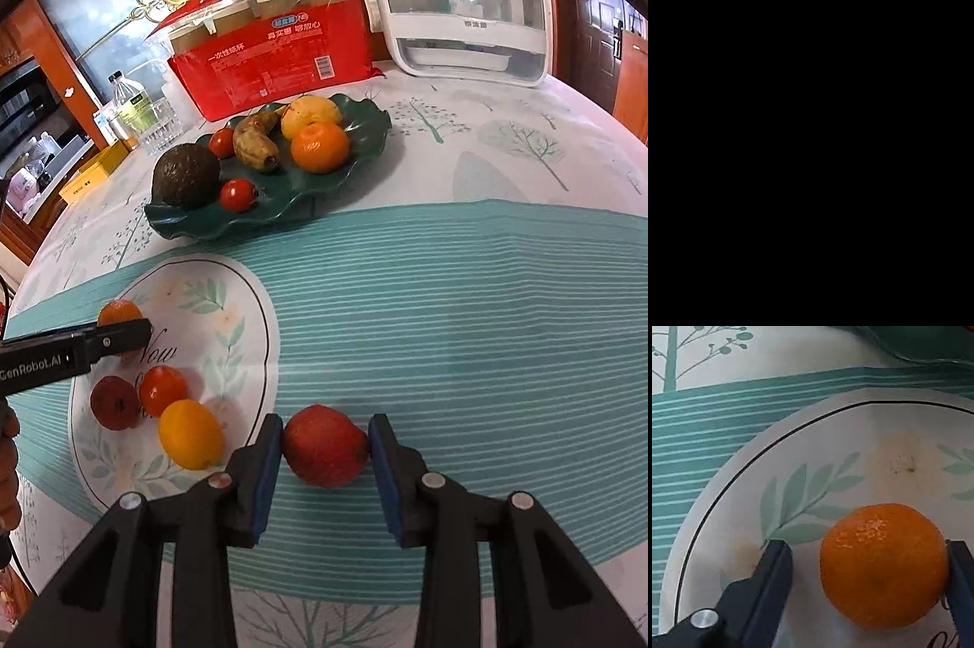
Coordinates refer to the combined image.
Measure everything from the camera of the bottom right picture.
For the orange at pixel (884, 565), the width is 38 mm.
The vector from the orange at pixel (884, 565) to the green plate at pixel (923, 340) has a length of 99 mm.
